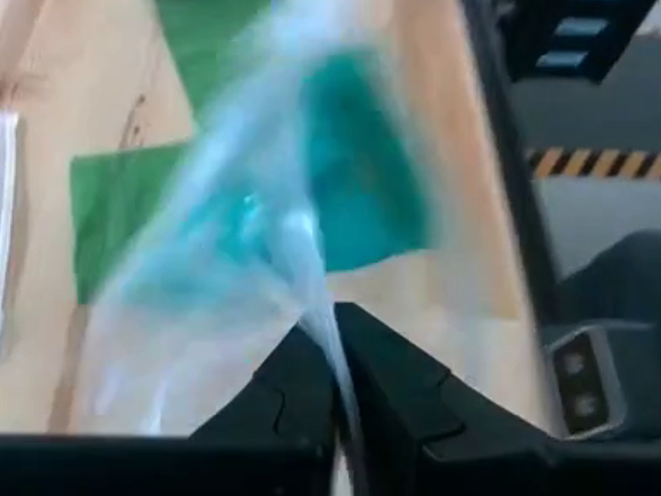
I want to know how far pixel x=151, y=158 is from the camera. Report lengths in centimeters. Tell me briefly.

Along the camera's viewing axis, pixel x=151, y=158 is 33.4 cm out.

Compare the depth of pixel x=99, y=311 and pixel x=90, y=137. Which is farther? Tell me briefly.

Depth comparison of pixel x=99, y=311 and pixel x=90, y=137: the farther is pixel x=90, y=137.

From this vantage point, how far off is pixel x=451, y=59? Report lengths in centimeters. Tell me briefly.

Relative to the camera, pixel x=451, y=59 sits at a depth of 39.9 cm.

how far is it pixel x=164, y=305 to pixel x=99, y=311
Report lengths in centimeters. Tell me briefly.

Taking depth into account, pixel x=164, y=305 and pixel x=99, y=311 are 3.4 cm apart.

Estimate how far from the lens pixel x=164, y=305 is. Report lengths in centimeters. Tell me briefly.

The depth of pixel x=164, y=305 is 28.8 cm.

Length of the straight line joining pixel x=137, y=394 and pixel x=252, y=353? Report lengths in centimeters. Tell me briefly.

The real-world distance between pixel x=137, y=394 and pixel x=252, y=353 is approximately 5.9 cm.

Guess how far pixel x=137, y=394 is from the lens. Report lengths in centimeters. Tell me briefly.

In camera coordinates, pixel x=137, y=394 has a depth of 26.4 cm.

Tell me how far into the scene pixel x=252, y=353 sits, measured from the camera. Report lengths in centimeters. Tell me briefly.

From the viewpoint of this photo, pixel x=252, y=353 is 28.0 cm away.

